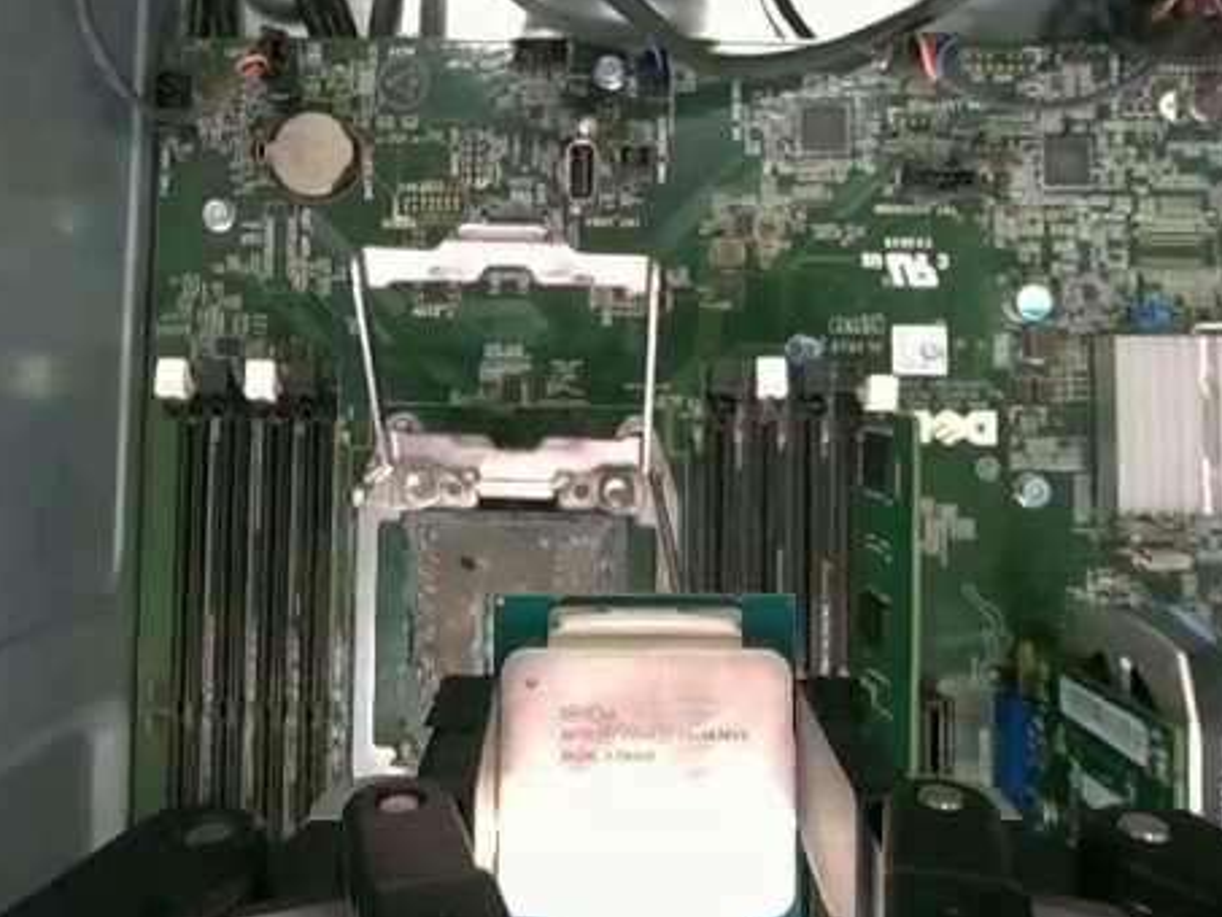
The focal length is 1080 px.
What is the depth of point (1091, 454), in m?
0.249
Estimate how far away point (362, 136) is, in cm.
26.0
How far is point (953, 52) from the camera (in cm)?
24.2
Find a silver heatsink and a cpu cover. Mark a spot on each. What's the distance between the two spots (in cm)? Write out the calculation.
Silver heatsink: at (1199, 427), depth ≈ 23.7 cm
Cpu cover: at (505, 335), depth ≈ 25.5 cm
Difference across the image ≈ 15.7 cm
Depth difference = 25.5 - 23.7 = 1.8 cm
Straight-line distance = √(difference across the image² + depth difference²) = √(15.7² + 1.8²) = 15.8 cm
